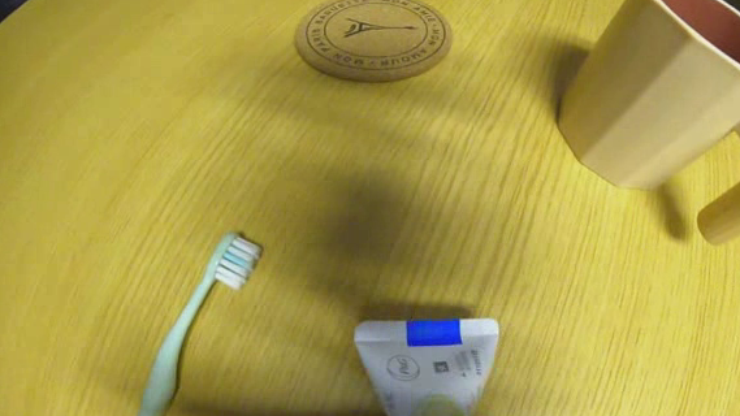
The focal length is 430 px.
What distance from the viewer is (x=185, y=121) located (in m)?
0.206

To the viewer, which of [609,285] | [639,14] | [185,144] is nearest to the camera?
[639,14]

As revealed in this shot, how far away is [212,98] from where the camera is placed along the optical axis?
0.214 meters

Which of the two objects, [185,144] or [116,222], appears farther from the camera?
[185,144]

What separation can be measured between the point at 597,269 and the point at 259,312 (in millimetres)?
145

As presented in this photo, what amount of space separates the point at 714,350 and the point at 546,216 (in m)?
0.117

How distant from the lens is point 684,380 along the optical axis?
0.437 ft

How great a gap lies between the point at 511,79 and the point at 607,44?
0.074m

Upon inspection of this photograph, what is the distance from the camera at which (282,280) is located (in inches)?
6.44

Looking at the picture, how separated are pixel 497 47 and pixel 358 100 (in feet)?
0.324

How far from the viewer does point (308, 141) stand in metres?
0.197

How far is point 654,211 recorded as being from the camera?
17.6cm

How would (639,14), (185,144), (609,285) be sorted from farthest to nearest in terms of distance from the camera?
(185,144) → (609,285) → (639,14)

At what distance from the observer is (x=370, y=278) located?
163mm

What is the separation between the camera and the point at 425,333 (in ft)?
0.411

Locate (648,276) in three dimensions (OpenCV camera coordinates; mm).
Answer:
(128, 34, 159)

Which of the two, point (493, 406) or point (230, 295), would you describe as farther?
point (230, 295)

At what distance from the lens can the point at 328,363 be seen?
0.481 feet

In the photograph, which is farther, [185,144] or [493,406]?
[185,144]

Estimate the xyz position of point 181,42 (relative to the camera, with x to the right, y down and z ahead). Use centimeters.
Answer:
(-13.0, -12.7, 24.2)

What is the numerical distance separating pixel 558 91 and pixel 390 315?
0.169 meters

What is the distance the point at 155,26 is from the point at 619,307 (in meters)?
0.354

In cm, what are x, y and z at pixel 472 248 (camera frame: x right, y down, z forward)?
(4.2, 1.9, 16.8)
